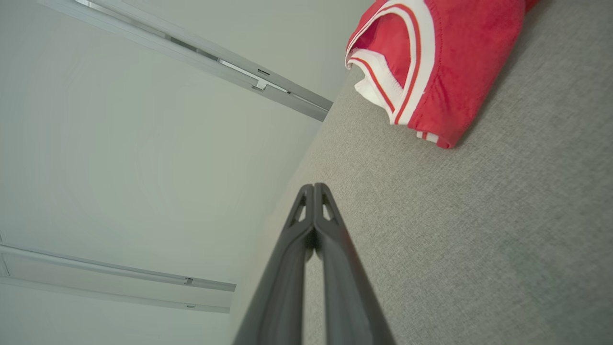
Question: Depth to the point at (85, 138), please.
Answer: 54.8 cm

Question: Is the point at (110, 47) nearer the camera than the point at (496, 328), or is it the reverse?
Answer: the point at (496, 328)

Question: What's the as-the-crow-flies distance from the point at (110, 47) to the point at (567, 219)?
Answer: 69.5 cm

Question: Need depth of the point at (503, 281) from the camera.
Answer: 11.9 cm

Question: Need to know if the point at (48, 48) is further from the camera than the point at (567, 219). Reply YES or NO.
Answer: YES

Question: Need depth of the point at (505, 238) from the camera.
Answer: 12.3 cm

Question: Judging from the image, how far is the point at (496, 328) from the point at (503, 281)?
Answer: 2.4 cm

